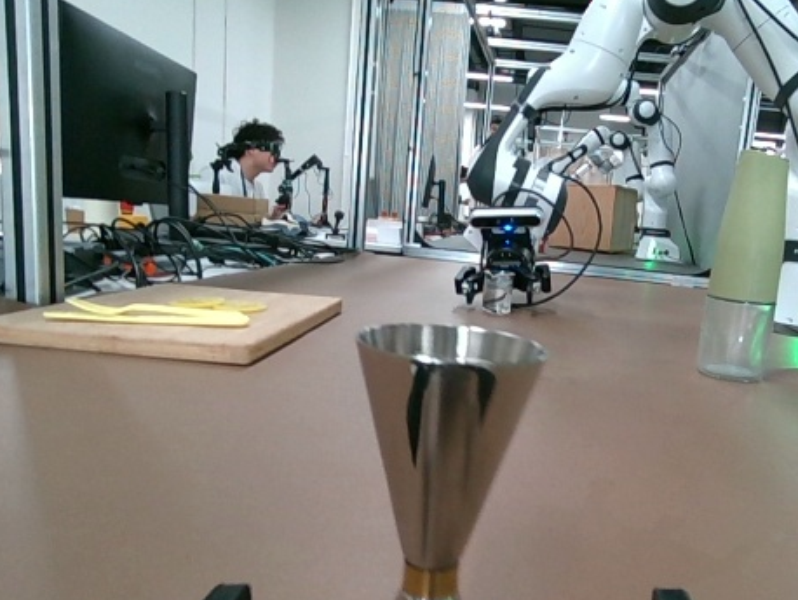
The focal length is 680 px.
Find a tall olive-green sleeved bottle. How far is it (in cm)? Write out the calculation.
Location: (737, 325)
Edge pixels: (714, 260), (780, 271)
Apparent size = sqrt((780 - 714)**2 + (271 - 260)**2) = 67 px
Real size ~ 6.6 cm
Distance from the camera = focal length * real size / apparent size = 680 * 6.6 / 67 = 67.0 cm
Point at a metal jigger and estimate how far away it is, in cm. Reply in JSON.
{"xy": [446, 386], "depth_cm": 14.1}
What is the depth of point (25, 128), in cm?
66.7
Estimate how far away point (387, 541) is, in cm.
29.5
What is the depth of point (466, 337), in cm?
17.7
